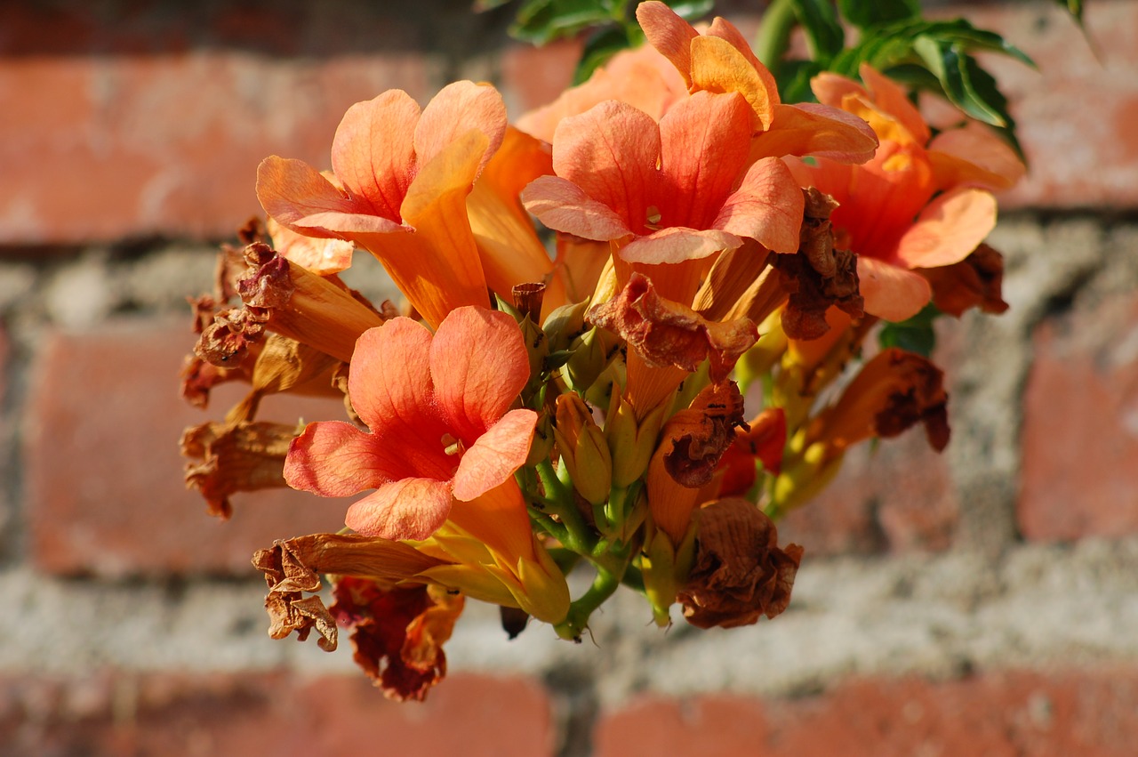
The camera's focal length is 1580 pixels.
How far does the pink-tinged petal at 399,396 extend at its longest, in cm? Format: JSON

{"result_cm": 2.9}

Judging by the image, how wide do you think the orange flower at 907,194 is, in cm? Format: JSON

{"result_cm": 5.2}

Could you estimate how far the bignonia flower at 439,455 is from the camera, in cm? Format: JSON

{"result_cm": 31.0}

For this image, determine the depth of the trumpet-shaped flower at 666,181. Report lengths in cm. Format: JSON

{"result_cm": 30.2}

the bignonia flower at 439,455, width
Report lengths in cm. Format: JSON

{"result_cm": 4.7}

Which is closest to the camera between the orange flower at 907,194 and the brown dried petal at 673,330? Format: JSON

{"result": "brown dried petal"}

